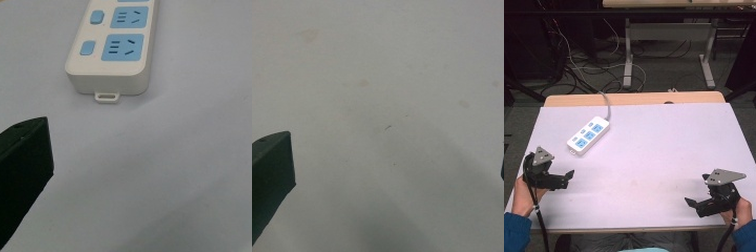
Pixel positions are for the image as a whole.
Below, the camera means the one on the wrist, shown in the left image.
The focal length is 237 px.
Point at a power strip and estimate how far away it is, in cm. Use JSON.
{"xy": [112, 43], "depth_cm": 21.3}
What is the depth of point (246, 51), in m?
0.231
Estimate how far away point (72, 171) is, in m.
0.184
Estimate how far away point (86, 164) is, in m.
0.186
